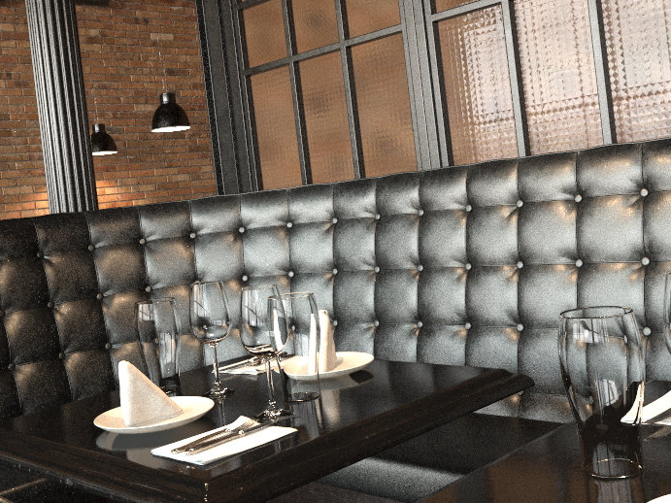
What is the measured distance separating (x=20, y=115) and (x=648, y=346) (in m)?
6.56

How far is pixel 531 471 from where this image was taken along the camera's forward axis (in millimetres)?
1180

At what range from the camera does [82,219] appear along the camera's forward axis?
9.84ft

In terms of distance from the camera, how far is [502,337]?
2.45 metres

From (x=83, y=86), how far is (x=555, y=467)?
2.88 meters

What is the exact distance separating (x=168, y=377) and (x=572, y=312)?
1054 millimetres

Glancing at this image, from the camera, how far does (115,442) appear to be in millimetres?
1568

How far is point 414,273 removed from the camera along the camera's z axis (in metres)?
2.71

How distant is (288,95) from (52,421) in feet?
7.29

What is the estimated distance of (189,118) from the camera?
28.9 ft

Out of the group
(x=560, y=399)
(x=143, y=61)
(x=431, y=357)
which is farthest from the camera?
(x=143, y=61)

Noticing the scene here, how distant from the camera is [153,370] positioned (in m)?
1.94

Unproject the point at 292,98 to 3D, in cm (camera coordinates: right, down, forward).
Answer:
(-18, -66, 368)

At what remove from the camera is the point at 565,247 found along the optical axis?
2.33 meters

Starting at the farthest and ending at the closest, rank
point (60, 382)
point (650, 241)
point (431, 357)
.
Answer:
point (60, 382) → point (431, 357) → point (650, 241)

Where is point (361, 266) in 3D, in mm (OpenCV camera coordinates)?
(86, 49, 2853)

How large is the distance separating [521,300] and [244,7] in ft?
6.85

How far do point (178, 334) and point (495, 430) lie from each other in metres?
0.87

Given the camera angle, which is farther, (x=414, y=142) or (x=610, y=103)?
(x=414, y=142)

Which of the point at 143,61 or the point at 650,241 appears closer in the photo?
the point at 650,241

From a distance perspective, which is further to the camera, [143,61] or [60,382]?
[143,61]

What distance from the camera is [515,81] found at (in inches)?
115

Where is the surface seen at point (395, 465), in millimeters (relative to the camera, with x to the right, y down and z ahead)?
(145, 517, 2121)
